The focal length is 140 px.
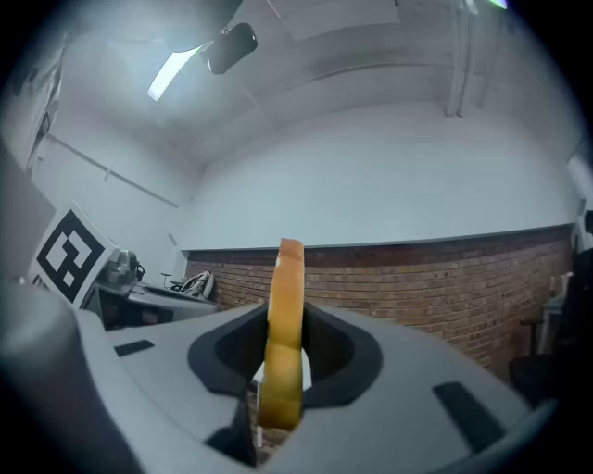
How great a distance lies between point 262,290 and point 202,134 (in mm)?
2402

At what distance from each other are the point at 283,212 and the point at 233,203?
0.719 meters

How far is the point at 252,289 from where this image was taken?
123.8 cm

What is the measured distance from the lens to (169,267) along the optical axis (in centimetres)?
164.2

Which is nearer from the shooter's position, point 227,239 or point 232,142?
point 227,239

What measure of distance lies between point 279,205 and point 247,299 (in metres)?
0.917

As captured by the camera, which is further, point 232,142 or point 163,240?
point 232,142

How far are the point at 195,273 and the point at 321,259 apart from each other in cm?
174.6

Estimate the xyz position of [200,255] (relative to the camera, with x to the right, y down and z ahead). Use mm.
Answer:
(-1298, 274, 1739)

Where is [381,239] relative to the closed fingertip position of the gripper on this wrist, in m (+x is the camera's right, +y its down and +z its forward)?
(0.560, -0.034, 0.699)

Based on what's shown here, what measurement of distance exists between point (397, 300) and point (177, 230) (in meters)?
2.789

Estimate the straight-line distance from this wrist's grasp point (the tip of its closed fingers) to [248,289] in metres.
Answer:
1.305

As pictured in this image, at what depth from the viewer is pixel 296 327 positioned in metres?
0.081

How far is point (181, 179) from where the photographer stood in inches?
75.44

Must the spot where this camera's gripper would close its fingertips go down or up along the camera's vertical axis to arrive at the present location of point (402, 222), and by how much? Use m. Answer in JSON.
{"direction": "up", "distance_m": 0.141}

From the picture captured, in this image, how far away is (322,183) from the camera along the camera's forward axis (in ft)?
3.619

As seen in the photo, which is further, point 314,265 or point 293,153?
point 293,153

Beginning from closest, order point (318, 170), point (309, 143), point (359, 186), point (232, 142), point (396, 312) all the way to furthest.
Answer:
point (396, 312) → point (359, 186) → point (318, 170) → point (309, 143) → point (232, 142)

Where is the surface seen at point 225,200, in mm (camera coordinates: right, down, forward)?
(-842, -443, 1606)

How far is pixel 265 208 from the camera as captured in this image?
1.274 metres

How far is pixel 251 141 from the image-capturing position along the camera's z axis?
1.835m

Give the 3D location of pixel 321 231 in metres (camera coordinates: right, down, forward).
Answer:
(0.199, -0.031, 0.985)

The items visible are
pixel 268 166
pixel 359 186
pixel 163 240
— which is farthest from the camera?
pixel 163 240

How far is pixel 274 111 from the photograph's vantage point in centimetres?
140.7

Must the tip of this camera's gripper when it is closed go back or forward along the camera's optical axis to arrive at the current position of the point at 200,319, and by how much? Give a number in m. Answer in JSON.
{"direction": "back", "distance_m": 0.042}

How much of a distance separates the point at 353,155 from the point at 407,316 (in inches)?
51.44

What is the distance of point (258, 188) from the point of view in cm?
140.5
